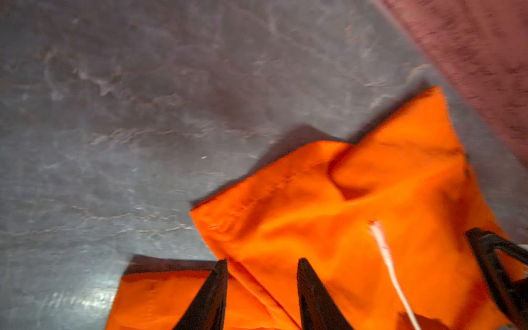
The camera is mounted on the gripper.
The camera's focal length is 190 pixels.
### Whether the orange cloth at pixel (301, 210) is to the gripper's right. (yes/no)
yes

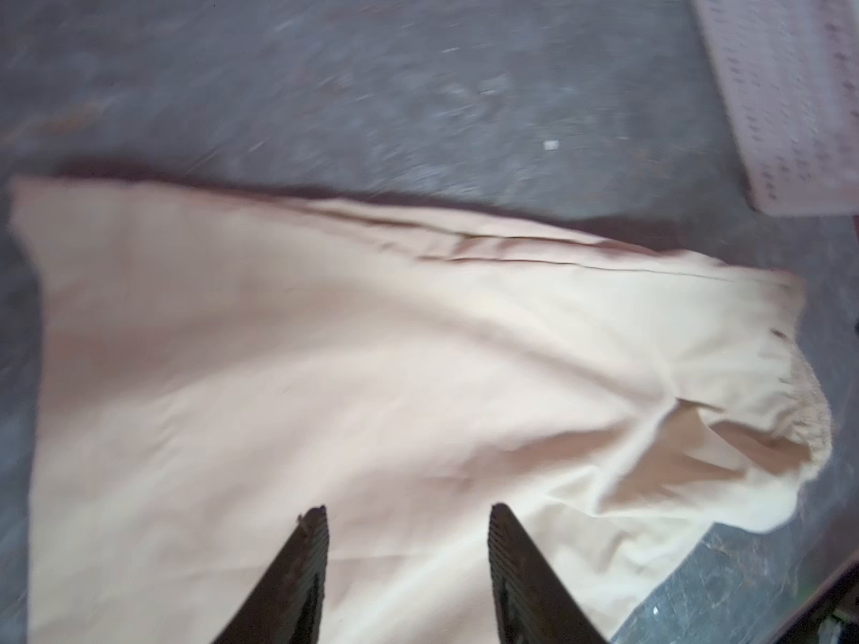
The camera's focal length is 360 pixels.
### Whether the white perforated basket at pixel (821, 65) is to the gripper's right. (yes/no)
yes

